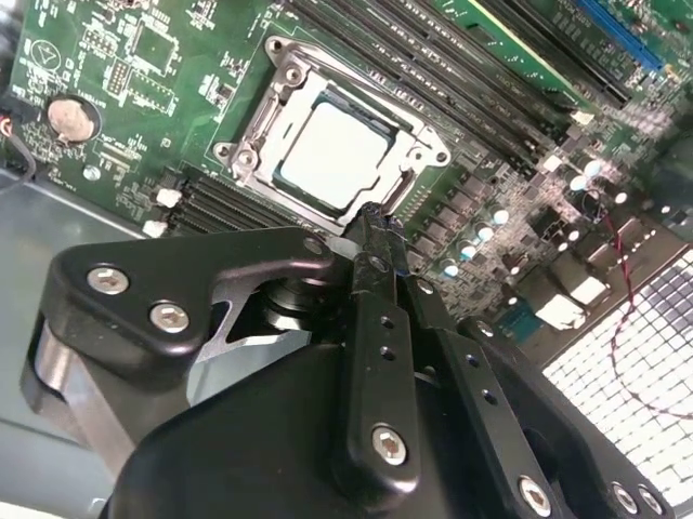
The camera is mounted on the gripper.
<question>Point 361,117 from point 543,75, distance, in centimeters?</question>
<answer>It's about 7.9 centimeters.</answer>
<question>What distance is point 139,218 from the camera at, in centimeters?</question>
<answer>23.3 centimeters, roughly.</answer>
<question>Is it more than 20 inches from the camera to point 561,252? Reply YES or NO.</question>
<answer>NO</answer>
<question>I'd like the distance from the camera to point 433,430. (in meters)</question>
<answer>Depth: 0.077 meters.</answer>
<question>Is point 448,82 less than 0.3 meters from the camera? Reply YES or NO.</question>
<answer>YES</answer>
